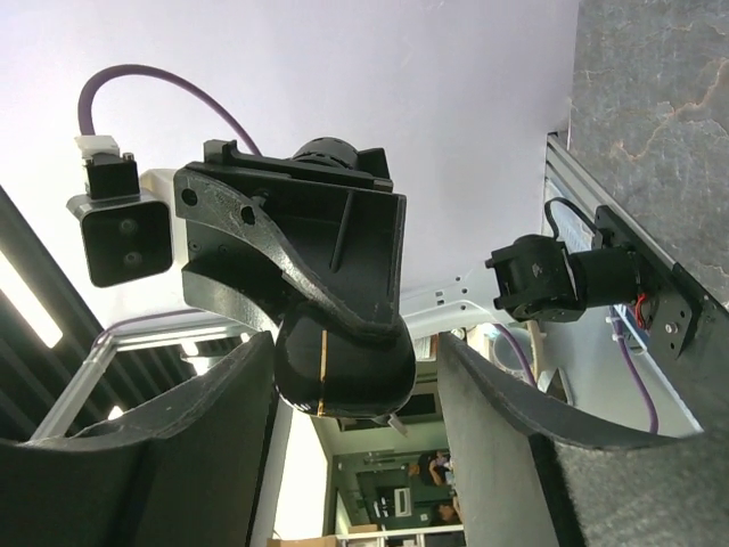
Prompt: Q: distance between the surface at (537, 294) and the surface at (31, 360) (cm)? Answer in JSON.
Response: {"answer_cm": 246.0}

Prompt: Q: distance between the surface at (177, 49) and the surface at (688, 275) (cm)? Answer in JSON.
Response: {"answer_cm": 69.3}

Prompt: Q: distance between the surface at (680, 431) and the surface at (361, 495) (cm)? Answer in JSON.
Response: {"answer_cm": 447.8}

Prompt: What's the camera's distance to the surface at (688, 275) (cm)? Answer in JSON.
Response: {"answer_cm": 39.6}

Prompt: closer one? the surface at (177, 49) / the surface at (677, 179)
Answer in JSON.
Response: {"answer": "surface at (677, 179)"}

